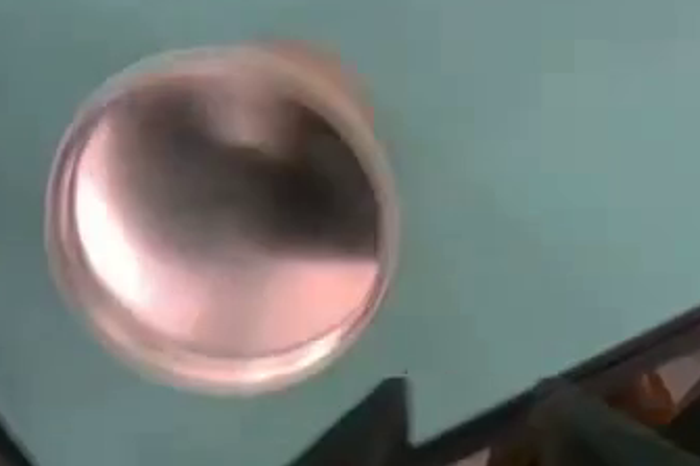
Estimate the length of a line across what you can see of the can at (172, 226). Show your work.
Real size ≈ 6.9 cm
Opposite edges: (46, 240), (395, 202)
Size in pixels = √((395 - 46)² + (240 - 202)²) = 351 px
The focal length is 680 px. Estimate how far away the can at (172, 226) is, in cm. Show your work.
Distance = focal length · real size / size in pixels = 680 · 6.9 / 351 = 13.4 cm
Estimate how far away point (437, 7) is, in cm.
21.1
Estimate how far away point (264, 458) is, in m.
0.27
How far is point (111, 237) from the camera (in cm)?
13.2
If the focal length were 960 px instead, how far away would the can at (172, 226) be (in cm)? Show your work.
Distance = focal length · real size / size in pixels = 960 · 6.9 / 351 = 18.9 cm
